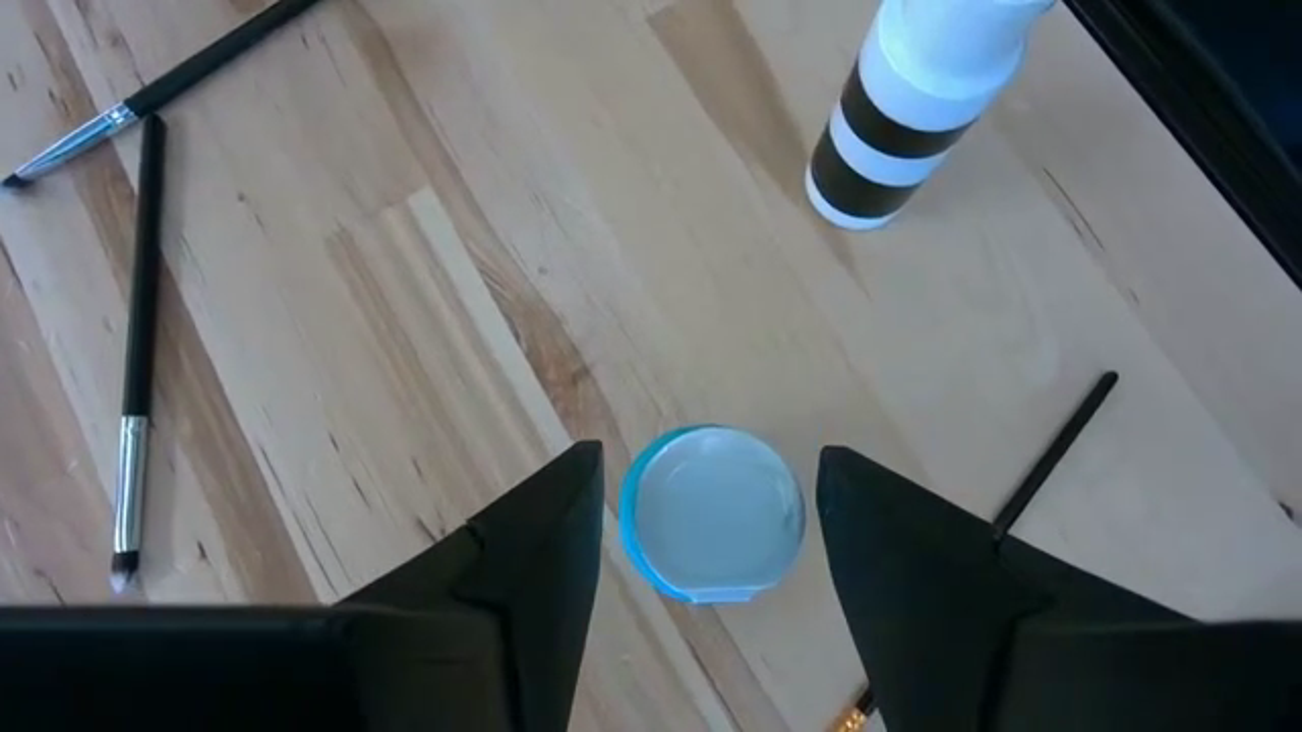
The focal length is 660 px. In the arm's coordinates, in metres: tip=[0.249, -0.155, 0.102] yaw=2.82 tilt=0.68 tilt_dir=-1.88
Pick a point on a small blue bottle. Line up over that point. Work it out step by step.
Small blue bottle: at (711, 511)
Going straight down, the gripper lands at: (716, 486)
Gap right in the image ≈ -0.002 m
Gap up in the image ≈ -0.005 m
Image right, in the arm's axes = (cos(yaw), sin(yaw)) = (cos(2.82), sin(2.82)) = (-0.949, 0.316)
Image up, in the arm's axes = (-sin(yaw), cos(yaw)) = (-0.316, -0.949)
Move = gap right × image right + gap up × image up = -0.002 × (-0.949, 0.316) + (-0.005) × (-0.316, -0.949) = (0.003, 0.004) m
New position = tip + move = (0.249, -0.155) + (0.003, 0.004) = (0.252, -0.151) m
Distance to move = √(0.003² + 0.004²) = 0.005 m
Lined up before the move (within 0.02 m)? 0.005 < 0.02, so yes
